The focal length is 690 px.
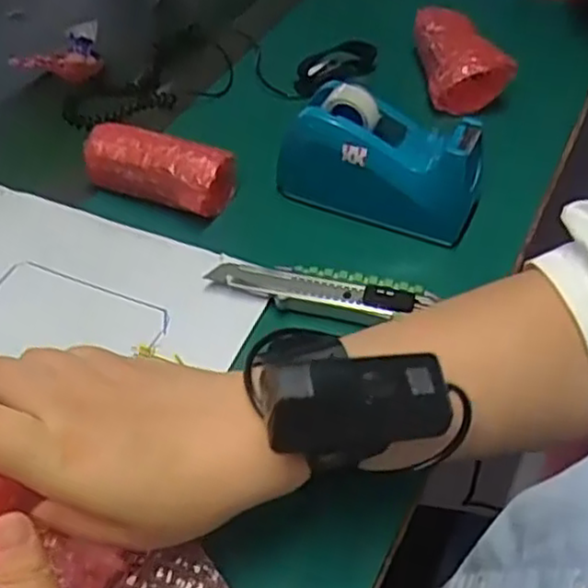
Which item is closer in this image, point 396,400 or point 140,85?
point 396,400

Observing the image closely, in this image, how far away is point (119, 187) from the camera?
20.54 inches

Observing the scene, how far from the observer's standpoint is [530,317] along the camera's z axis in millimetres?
322

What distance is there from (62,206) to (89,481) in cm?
29.8

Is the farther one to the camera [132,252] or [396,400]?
[132,252]

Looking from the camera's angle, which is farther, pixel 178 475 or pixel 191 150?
pixel 191 150

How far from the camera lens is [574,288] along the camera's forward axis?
31.6 cm

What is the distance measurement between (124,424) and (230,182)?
0.919ft

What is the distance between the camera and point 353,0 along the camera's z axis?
29.86 inches

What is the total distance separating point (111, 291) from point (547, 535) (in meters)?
0.317

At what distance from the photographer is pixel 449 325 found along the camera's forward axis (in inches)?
12.91

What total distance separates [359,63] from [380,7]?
0.180 m

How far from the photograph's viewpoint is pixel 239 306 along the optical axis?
1.471 feet

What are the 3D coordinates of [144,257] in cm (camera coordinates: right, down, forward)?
(-10.2, -2.4, 48.0)

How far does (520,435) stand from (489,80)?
1.169 ft

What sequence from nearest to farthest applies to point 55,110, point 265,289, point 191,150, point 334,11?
point 265,289 → point 191,150 → point 55,110 → point 334,11

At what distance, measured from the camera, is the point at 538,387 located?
305 mm

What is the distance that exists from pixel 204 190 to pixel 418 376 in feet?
0.907

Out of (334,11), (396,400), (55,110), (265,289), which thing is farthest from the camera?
(334,11)

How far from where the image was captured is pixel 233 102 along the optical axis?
2.067 feet

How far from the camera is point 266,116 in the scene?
63.5 centimetres

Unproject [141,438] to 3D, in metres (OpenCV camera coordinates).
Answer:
(-0.060, 0.057, 0.271)

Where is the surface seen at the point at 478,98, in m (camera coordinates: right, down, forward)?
(0.152, -0.160, 0.582)
